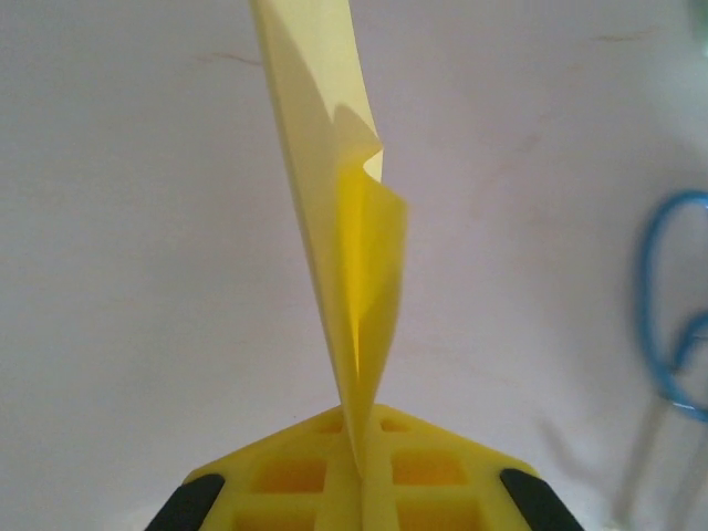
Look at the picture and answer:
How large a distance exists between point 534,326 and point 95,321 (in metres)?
0.23

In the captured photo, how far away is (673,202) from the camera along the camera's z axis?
0.972 ft

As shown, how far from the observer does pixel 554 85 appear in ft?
0.87

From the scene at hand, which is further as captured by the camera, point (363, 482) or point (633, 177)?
point (633, 177)

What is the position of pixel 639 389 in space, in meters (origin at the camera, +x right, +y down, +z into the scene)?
(0.194, 0.085, 0.293)

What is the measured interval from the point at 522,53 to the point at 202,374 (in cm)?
25.0

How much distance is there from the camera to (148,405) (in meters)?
0.19

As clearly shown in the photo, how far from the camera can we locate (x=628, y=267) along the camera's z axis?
0.29 m

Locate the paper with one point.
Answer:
[345,254]

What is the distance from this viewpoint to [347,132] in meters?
0.22

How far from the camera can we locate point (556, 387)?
26.7cm

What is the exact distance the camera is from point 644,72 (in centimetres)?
29.5

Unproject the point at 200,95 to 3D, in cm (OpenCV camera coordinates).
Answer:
(-6.8, -7.5, 19.3)

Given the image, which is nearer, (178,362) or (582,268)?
(178,362)

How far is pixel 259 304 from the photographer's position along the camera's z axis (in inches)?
7.97

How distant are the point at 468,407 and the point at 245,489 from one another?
0.21 m

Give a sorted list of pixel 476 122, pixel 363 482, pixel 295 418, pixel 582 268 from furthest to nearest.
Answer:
pixel 582 268, pixel 476 122, pixel 295 418, pixel 363 482

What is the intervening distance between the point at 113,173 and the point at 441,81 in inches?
6.72
